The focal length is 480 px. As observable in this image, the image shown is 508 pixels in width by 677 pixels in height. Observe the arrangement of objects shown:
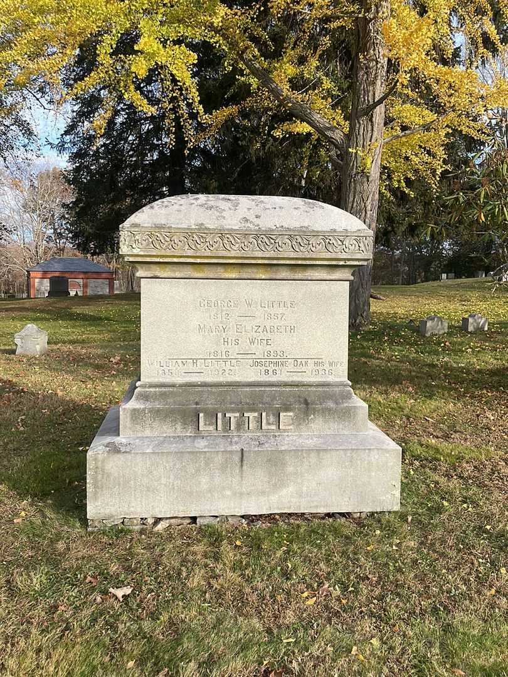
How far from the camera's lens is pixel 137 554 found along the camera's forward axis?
2979mm

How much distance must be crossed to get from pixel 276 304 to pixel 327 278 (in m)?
0.43

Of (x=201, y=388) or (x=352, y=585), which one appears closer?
(x=352, y=585)

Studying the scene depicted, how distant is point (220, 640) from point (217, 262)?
233 cm

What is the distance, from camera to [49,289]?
4128 cm

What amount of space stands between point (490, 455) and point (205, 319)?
10.3 feet

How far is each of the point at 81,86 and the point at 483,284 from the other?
84.5ft

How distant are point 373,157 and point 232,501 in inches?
365

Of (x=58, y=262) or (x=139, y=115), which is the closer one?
(x=139, y=115)

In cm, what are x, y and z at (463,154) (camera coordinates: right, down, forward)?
(780, -684, 1788)

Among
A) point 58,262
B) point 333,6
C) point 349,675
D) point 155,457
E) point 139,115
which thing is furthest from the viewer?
point 58,262

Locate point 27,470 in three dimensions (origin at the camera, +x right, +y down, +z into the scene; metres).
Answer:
(-1.98, 1.15, 4.20)

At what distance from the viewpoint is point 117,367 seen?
8.69 metres

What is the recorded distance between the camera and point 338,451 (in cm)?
345

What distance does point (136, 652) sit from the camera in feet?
7.14

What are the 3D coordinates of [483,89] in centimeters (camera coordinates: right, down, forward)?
(461, -501, 967)

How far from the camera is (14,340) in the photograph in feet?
36.6

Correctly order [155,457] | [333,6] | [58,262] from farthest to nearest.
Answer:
[58,262], [333,6], [155,457]

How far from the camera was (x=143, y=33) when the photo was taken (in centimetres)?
908

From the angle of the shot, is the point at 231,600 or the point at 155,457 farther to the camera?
the point at 155,457

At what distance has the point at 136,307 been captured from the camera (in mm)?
20219

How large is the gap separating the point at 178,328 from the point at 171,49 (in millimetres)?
8387

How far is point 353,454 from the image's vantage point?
11.3ft
